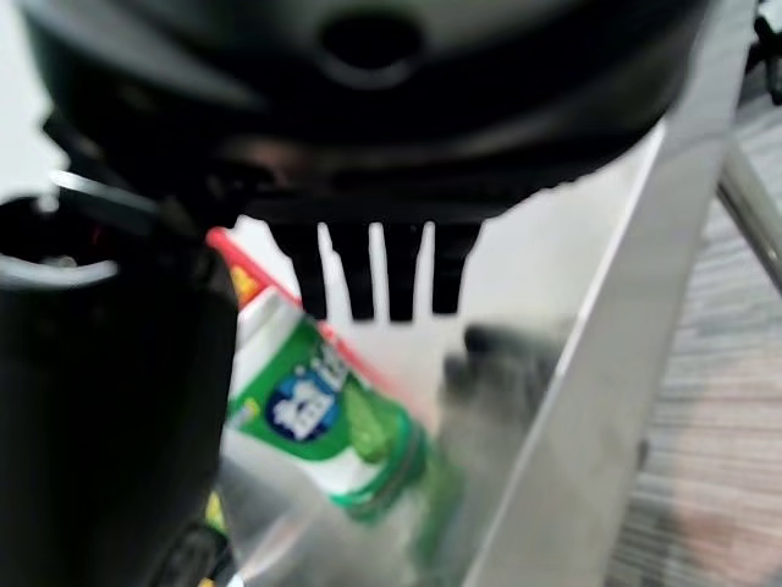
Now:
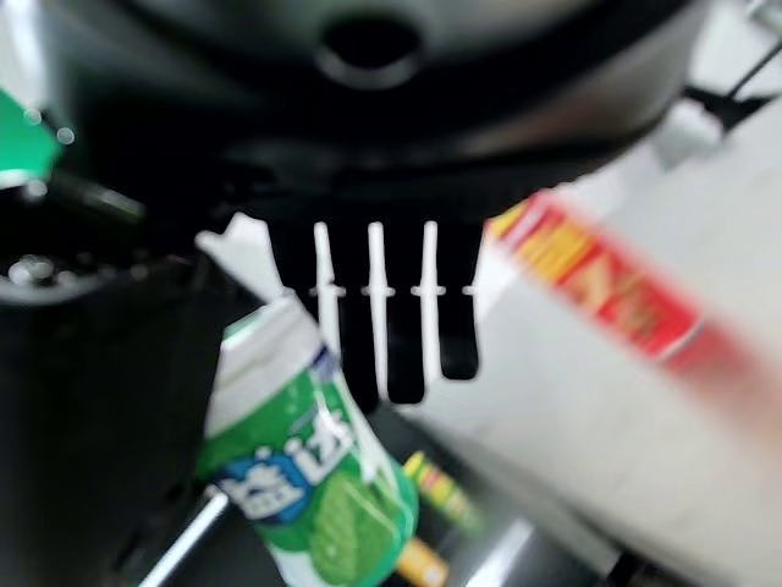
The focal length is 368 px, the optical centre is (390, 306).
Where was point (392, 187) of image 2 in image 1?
on the gripper
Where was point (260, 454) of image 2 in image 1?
moved
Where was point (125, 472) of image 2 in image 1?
on the gripper
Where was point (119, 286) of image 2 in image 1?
on the gripper
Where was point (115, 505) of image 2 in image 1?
on the gripper
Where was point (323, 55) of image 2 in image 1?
on the gripper
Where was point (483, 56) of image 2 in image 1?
on the gripper
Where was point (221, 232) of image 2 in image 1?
on the gripper
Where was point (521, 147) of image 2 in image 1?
on the gripper
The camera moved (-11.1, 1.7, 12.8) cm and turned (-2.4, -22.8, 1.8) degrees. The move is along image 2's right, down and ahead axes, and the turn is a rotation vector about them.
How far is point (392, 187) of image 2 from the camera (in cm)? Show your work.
Same point in image 1: it moves with the camera, so can't triangulate
Depth ≈ 6.3 cm
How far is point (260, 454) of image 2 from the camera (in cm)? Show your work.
Same point in image 1: it moved, so can't triangulate
Depth ≈ 9.1 cm
